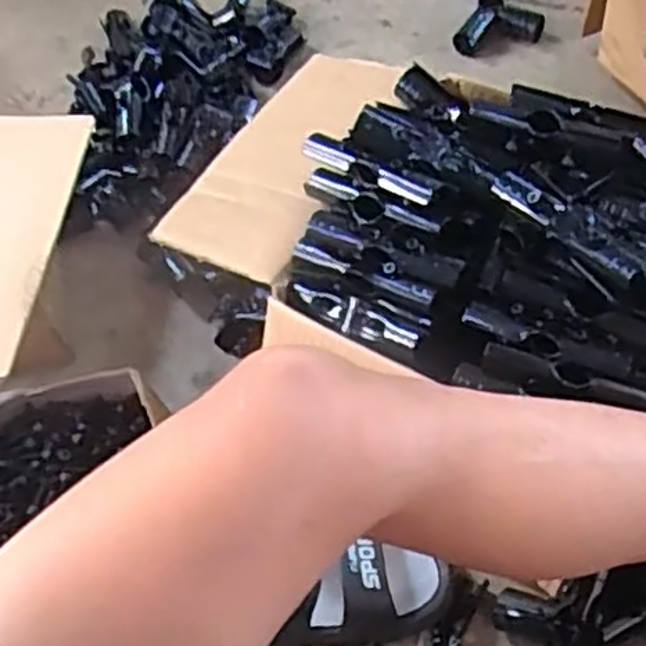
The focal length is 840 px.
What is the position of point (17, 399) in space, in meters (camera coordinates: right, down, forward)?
(-0.251, 0.066, 0.744)

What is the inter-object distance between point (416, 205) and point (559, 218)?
0.111 metres

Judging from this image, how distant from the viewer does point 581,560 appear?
1.690ft

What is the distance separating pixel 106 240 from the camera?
0.946 metres

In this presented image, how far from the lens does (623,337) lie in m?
0.591

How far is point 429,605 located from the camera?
645 mm

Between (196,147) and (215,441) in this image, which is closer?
(215,441)

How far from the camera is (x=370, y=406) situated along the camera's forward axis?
477 mm

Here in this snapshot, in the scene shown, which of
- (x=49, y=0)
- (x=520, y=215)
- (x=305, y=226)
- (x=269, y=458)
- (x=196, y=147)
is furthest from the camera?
(x=49, y=0)

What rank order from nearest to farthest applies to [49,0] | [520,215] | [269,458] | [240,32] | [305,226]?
[269,458] < [520,215] < [305,226] < [240,32] < [49,0]

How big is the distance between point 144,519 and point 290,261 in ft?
0.982

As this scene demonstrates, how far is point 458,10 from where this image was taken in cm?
106.0

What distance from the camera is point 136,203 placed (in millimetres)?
939

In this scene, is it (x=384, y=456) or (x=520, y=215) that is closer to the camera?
(x=384, y=456)

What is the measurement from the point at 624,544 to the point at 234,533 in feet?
0.808

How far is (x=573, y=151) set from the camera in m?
0.702

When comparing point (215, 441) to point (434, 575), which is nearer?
point (215, 441)

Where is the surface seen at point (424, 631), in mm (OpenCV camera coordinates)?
(80, 245, 648)

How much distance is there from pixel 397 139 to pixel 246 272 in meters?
0.165

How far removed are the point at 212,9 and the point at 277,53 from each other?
0.400 ft

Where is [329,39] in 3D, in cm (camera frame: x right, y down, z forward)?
(1.2, -34.5, 107.1)

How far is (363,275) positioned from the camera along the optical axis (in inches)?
26.55

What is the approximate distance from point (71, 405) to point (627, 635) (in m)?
0.494
